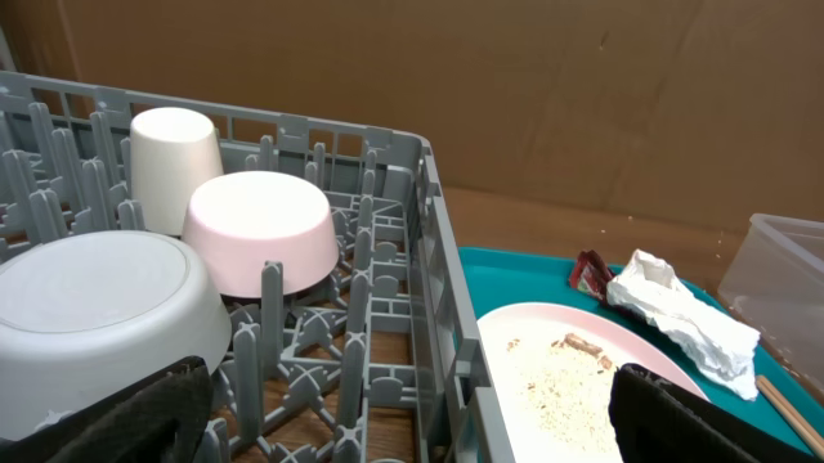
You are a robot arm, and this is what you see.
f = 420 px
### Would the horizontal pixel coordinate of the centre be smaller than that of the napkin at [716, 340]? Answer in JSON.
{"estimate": "yes"}

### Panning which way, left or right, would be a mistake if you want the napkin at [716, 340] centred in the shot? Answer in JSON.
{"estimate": "left"}

